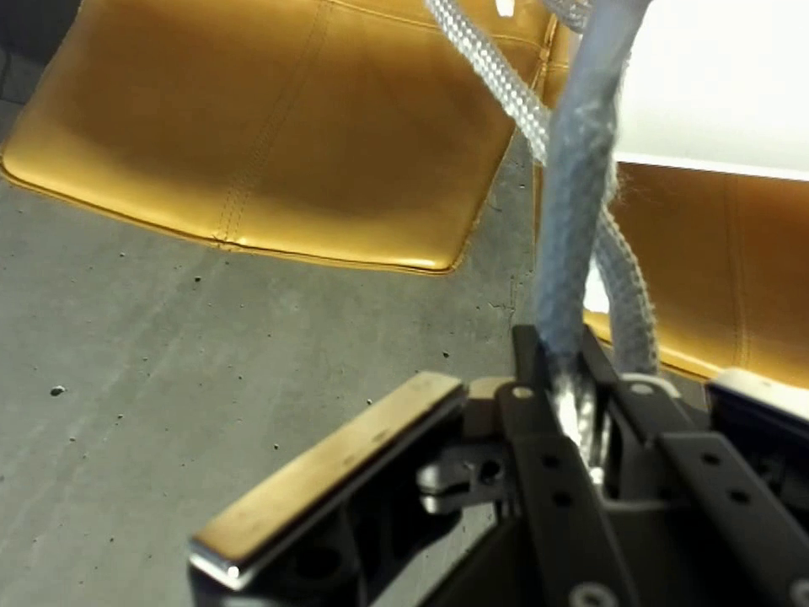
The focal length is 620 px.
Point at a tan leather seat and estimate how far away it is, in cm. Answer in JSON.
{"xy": [266, 127], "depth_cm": 50.4}
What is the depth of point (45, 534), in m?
0.421
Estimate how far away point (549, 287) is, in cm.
14.7
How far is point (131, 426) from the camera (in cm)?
47.4
